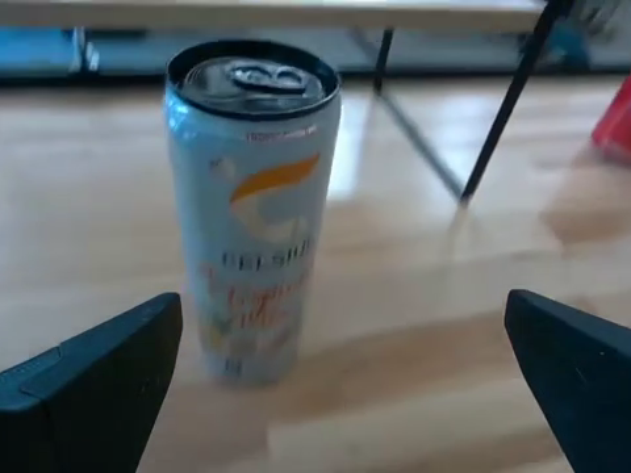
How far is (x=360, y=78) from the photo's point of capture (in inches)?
19.50

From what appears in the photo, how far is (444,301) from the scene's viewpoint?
0.910ft

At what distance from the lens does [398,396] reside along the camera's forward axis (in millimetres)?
227

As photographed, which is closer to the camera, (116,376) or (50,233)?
(116,376)

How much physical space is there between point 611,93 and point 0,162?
680 millimetres

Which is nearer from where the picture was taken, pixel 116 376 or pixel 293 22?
pixel 116 376

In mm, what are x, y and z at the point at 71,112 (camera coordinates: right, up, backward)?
(-225, 115, -385)

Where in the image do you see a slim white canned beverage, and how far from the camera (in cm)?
(254, 209), 13.3 cm

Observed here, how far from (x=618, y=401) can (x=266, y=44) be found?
0.141 metres

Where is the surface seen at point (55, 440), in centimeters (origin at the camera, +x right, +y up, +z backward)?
(-3.8, -3.0, -6.0)

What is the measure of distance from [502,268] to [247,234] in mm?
229

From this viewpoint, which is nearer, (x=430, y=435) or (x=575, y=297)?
(x=430, y=435)

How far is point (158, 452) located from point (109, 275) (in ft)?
0.379

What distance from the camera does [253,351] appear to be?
193mm

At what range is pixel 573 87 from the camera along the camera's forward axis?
55.8cm

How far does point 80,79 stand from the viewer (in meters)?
0.410

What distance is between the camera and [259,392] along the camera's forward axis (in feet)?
0.720

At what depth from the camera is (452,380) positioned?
23.7 centimetres
